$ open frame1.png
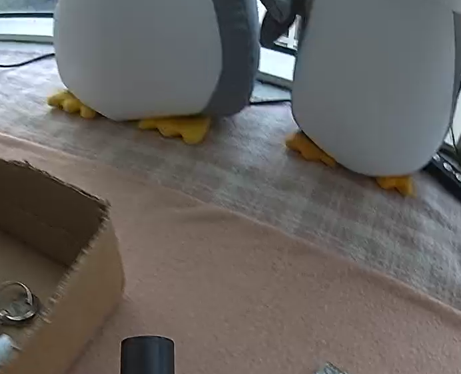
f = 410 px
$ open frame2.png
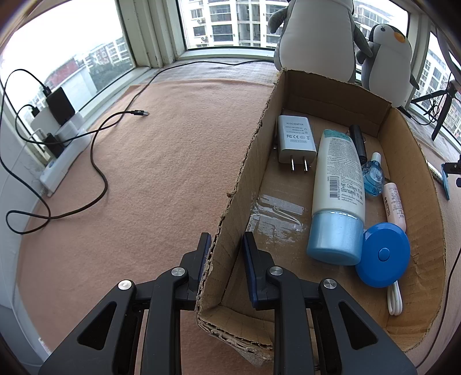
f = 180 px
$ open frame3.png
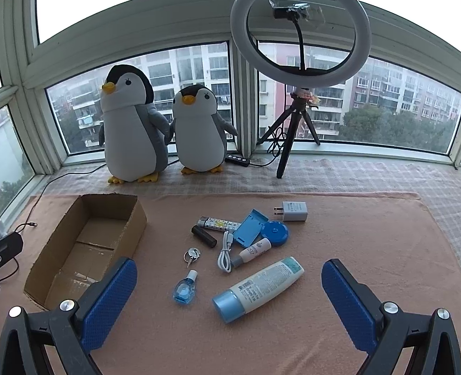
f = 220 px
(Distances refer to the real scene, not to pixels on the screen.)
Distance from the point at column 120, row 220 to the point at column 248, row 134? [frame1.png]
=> 135 millimeters
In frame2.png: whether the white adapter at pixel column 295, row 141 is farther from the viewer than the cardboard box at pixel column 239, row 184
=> yes
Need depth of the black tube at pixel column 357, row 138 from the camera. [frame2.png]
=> 156 millimeters
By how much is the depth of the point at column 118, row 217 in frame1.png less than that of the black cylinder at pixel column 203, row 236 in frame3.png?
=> 114 millimeters
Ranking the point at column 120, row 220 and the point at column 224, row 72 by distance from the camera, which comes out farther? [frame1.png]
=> the point at column 224, row 72
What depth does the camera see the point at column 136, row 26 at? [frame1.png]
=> 278 millimeters
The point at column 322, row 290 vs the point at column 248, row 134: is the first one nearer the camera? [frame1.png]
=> yes
